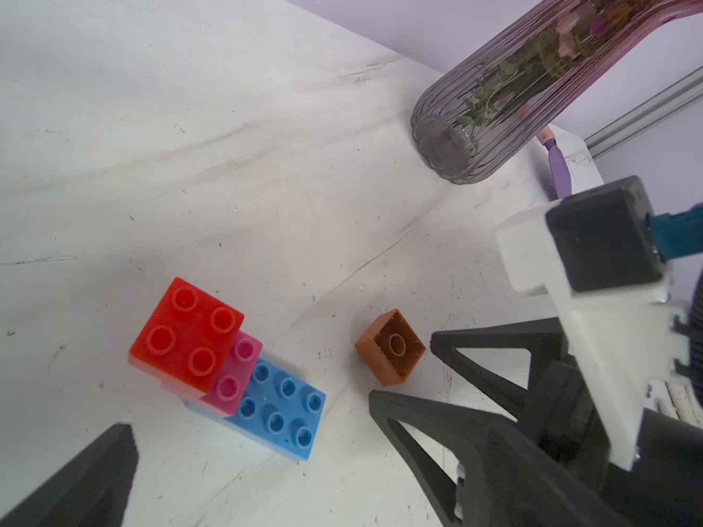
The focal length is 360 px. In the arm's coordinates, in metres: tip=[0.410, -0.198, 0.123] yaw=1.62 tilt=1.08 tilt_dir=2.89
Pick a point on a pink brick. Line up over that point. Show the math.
Pink brick: pixel (237, 376)
Where the gripper would land: (215, 455)
Error right in the image ≈ -0.005 m, after correcting for the viewing angle (in raw pixels, the point is right of the landing spot)
Error up in the image ≈ 0.027 m
Image right, in the arm's axes = (cos(yaw), sin(yaw)) = (cos(1.62), sin(1.62)) = (-0.049, 0.999)
Image up, in the arm's axes = (-sin(yaw), cos(yaw)) = (-0.999, -0.049)
Move = error right × image right + error up × image up = -0.005 × (-0.049, 0.999) + 0.027 × (-0.999, -0.049) = (-0.027, -0.006) m
Goal = tip + move = (0.410, -0.198) + (-0.027, -0.006) = (0.383, -0.204) m
Distance to move = √((-0.027)² + (-0.006)²) = 0.028 m
Lined up before the move (within 0.02 m)? 0.028 ≥ 0.02, so no
